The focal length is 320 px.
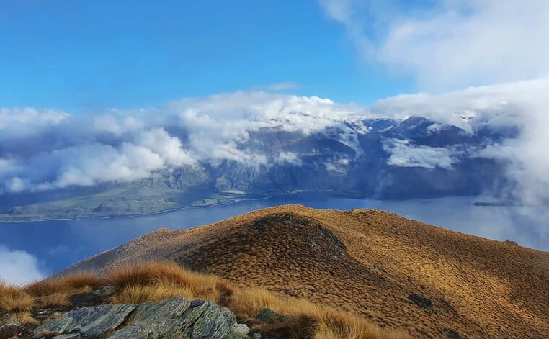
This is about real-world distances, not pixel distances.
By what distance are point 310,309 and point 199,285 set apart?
4.13 meters

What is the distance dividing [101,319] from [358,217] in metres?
28.0

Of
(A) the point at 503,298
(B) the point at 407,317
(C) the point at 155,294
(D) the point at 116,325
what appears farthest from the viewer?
(A) the point at 503,298

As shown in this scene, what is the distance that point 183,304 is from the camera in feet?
26.0

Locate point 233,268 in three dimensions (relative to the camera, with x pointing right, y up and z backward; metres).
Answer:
(-2.19, -5.35, -17.39)

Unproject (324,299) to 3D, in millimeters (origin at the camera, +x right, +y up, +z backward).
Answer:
(2169, -5677, -13957)

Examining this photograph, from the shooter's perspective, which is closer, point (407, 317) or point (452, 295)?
point (407, 317)

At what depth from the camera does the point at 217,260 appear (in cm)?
1865

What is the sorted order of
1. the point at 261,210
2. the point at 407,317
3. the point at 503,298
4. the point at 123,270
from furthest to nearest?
the point at 261,210 > the point at 503,298 > the point at 407,317 > the point at 123,270

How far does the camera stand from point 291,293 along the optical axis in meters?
14.3

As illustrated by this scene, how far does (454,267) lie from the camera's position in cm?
2515

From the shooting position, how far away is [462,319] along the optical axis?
1655 centimetres

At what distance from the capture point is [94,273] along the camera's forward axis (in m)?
12.5

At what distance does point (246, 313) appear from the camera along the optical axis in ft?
30.3

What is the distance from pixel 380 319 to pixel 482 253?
70.3 ft

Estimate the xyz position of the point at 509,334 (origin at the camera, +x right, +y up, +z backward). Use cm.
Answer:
(1255, -887, -1717)

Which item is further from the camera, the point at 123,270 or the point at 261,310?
the point at 123,270

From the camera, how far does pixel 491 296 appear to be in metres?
22.0

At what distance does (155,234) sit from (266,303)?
3385cm

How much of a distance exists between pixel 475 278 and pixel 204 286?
72.8ft

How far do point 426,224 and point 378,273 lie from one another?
59.0 feet

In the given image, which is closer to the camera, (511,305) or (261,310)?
(261,310)

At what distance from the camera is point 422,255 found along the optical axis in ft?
84.3
